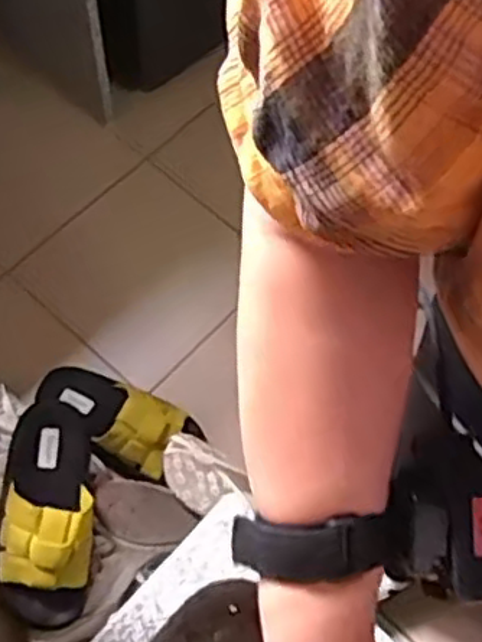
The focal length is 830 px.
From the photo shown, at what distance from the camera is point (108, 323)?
1309mm

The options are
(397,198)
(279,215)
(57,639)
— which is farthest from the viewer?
(57,639)

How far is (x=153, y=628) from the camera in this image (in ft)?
2.338

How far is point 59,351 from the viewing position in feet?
4.183

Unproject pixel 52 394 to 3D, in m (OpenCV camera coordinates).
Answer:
(-0.273, 0.106, 1.208)

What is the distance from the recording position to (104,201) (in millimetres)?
1429

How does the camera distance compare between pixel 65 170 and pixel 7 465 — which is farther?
pixel 65 170

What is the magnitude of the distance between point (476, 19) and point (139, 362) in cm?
111.6

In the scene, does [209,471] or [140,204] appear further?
[140,204]

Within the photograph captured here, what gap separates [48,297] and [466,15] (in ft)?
3.971

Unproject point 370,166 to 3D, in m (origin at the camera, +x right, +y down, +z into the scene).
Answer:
(0.036, -0.044, 0.232)

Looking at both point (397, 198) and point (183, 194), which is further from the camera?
point (183, 194)

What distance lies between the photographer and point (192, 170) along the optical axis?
4.779 feet

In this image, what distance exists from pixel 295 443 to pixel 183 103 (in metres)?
1.265

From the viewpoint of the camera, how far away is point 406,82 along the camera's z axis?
19.8 centimetres

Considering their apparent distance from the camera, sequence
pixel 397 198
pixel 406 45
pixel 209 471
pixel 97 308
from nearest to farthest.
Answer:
pixel 406 45 < pixel 397 198 < pixel 209 471 < pixel 97 308

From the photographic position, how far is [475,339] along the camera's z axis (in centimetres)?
29.1

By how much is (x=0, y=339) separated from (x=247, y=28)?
3.643 feet

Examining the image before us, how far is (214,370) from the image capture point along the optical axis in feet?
4.179

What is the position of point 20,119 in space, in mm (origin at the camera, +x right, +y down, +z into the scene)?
(-394, -362, 1467)

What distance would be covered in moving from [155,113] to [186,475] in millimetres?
703

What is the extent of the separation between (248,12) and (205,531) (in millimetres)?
591

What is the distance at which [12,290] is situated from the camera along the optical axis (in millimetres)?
1349
